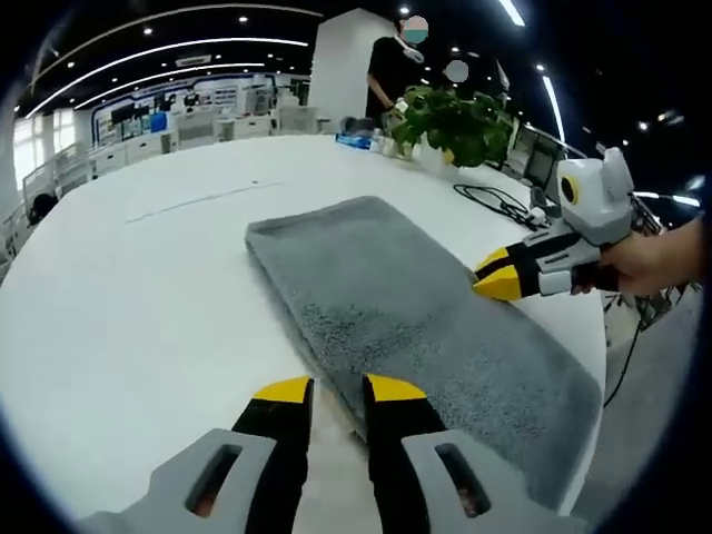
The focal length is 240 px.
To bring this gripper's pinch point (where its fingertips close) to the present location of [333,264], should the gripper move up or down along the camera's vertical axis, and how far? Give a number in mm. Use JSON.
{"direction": "up", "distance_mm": 56}

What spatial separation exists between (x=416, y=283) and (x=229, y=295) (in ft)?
0.499

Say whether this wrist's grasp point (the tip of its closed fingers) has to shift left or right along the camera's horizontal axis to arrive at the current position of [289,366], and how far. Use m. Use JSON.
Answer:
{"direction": "left", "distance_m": 0.035}

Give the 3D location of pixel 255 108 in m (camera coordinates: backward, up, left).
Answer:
(-2.463, 2.201, 1.271)

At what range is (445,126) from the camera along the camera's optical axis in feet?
1.639

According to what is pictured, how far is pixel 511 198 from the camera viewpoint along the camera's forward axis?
0.635 m

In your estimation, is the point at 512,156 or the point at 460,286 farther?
the point at 512,156

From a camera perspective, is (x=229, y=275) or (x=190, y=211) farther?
(x=190, y=211)

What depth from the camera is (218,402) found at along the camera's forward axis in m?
0.107

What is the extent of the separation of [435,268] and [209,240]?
0.234m

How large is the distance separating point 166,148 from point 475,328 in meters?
2.807

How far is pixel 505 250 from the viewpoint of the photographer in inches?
8.08

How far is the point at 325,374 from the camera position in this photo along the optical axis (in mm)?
125

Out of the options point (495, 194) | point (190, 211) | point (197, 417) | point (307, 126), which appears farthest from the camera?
point (307, 126)

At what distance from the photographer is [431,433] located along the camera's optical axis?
2.37 inches

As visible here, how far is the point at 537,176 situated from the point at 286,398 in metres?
6.523

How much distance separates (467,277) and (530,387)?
12.1cm

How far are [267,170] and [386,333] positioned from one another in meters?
0.423

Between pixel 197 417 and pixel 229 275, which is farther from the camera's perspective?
pixel 229 275

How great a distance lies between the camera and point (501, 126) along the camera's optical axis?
0.469 metres

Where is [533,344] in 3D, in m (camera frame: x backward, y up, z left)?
(-0.149, -0.063, -0.158)

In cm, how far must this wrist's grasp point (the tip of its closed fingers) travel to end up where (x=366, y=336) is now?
2.3

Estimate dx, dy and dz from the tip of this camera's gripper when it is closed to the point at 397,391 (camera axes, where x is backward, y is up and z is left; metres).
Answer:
(0.033, -0.001, -0.024)

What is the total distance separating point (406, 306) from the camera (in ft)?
0.542

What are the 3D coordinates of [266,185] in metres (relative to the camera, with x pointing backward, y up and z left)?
(-0.368, 0.146, 0.141)

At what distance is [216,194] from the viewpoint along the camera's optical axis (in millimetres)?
323

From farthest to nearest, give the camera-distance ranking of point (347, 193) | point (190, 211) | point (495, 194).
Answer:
point (495, 194)
point (347, 193)
point (190, 211)
